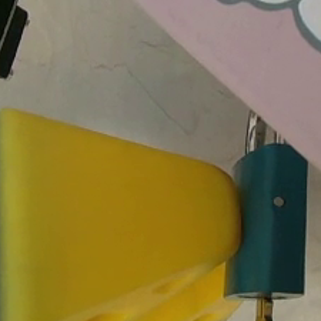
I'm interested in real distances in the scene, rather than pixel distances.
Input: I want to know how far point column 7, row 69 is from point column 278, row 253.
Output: 114 mm
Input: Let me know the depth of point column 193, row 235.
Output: 89 mm
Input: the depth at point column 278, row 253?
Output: 86 mm
